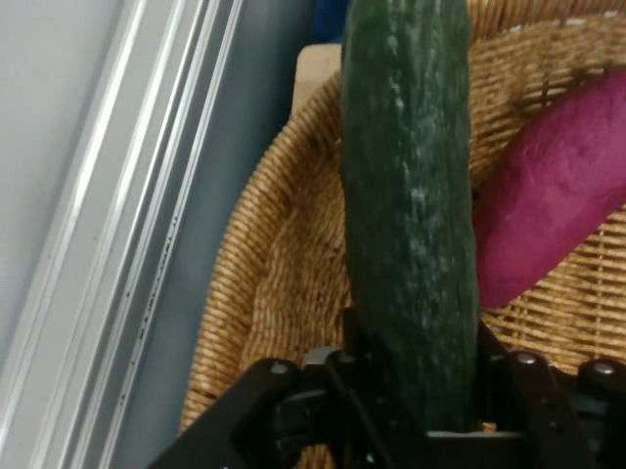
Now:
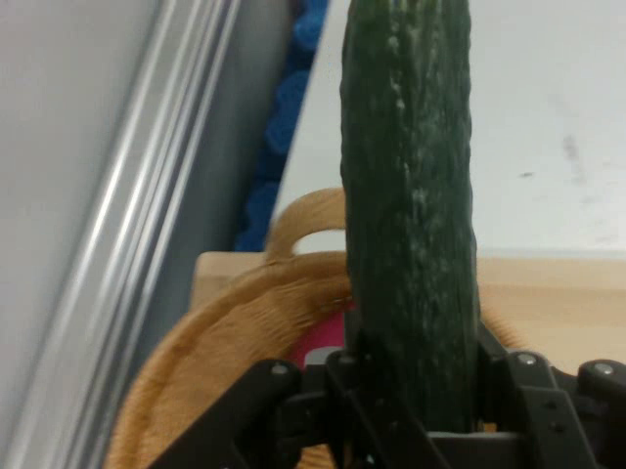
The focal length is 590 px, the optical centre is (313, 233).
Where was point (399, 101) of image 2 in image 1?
moved
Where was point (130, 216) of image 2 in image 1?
[174, 38]
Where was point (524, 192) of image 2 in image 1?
out of view
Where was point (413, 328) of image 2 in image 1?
moved
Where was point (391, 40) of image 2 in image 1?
moved
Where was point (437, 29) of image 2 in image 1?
moved
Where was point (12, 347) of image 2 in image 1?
[6, 207]
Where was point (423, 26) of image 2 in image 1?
moved
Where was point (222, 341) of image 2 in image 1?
hidden
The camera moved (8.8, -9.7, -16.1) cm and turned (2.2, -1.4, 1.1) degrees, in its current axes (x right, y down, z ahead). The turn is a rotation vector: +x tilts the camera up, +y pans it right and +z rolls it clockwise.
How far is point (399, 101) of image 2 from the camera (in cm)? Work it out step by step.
Same point in image 1: it moved, so can't triangulate
Depth ~ 12.6 cm
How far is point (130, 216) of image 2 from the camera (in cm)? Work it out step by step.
Same point in image 1: (174, 38)
Lens distortion: small
Without the rotation = (174, 38) rotated by (-2.2, 1.4, -1.1) degrees = (187, 66)
Shift in y = 66 - 216 = -150 px
Pixels from centre = 66 - 233 = -167 px
Depth = (focal length * move down - pixels from centre * move ahead) / shift = (590 * (-9.7) - (-167) * (-16.1)) / (-150) = (-5723 - 2688.7) / (-150) = -8411.7 / (-150) = 56.1 cm
